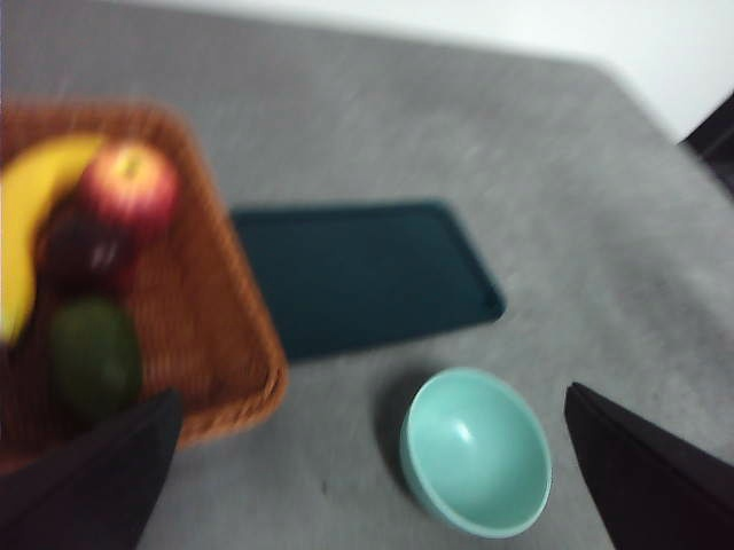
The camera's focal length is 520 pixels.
Horizontal move in the image needed to bring the bowl at (476,453) to the tray at (361,276): left.
For the avocado at (95,359) to get to the tray at (361,276), it must be dragged across the image to the right.
Left/right direction to push the basket at (242,345) to the avocado at (95,359): left.
Looking at the image, the bowl at (476,453) is positioned relative to the basket at (242,345) in this vertical direction: down.
toward the tray at (361,276), the camera-relative depth direction for the avocado at (95,359): farther
In image terms, the vertical direction the bowl at (476,453) must move to reach the avocado at (95,359) is up.
The way the bowl at (476,453) must go, vertically in the frame, to land at the tray at (361,276) is up.
